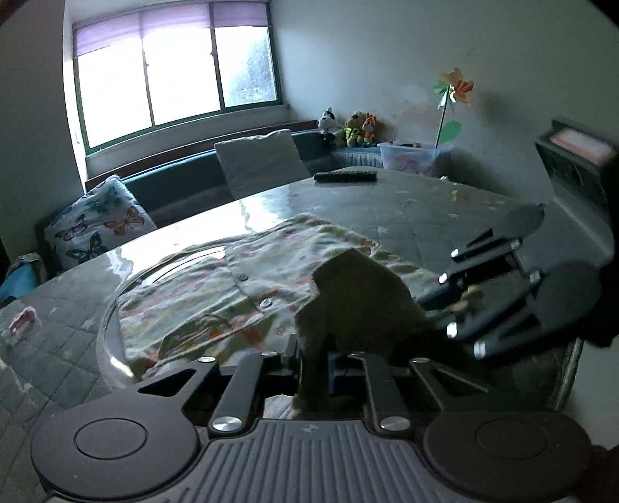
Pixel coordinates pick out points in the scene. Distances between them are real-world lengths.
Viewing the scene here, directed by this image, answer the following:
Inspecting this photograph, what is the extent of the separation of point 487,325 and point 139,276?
44.6cm

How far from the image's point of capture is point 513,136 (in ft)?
3.840

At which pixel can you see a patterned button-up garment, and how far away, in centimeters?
[240,294], 31.6 centimeters

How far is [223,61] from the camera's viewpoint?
219.8 centimetres

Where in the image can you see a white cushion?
[263, 162]

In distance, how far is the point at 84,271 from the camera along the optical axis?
1.452 feet

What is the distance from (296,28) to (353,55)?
33.23 inches

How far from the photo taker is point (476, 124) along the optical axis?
132.8 cm

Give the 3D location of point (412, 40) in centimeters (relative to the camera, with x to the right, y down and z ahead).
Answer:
(65.0, -150.8, 133.2)

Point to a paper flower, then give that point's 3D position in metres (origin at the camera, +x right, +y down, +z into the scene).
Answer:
(450, 87), at (0.768, -1.026, 1.220)

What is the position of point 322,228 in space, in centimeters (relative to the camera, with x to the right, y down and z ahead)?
(1.4, -6.4, 42.6)

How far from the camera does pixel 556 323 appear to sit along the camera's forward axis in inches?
4.18

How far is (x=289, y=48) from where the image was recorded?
7.320ft

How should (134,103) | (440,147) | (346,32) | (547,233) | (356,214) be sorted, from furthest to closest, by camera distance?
(134,103), (346,32), (440,147), (356,214), (547,233)

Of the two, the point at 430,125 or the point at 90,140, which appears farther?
the point at 90,140

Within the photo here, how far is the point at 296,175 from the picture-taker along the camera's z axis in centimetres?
197.4

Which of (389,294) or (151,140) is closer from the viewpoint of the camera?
(389,294)

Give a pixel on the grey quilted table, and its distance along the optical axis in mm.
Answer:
[425,209], 484 mm

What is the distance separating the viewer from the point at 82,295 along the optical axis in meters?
0.360

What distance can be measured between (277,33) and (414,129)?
76.92 inches

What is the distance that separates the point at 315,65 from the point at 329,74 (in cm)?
21.6

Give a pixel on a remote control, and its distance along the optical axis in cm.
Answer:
[345, 176], 70.3 cm
